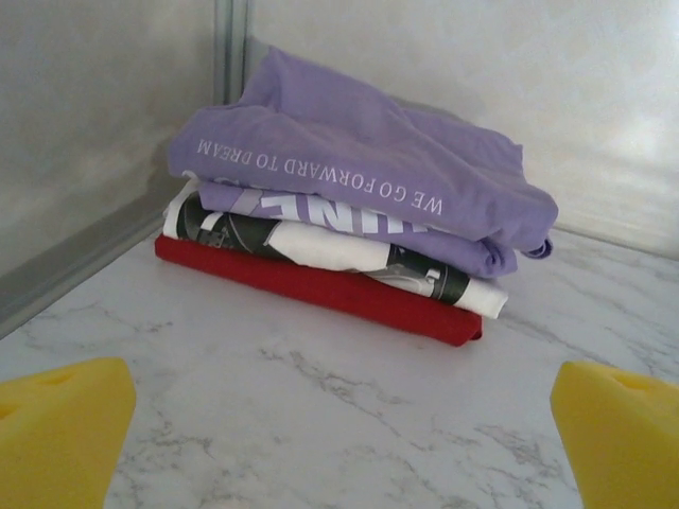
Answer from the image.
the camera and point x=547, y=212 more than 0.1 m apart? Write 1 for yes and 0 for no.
1

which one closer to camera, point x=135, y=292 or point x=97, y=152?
Point x=135, y=292

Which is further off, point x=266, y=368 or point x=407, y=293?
Point x=407, y=293

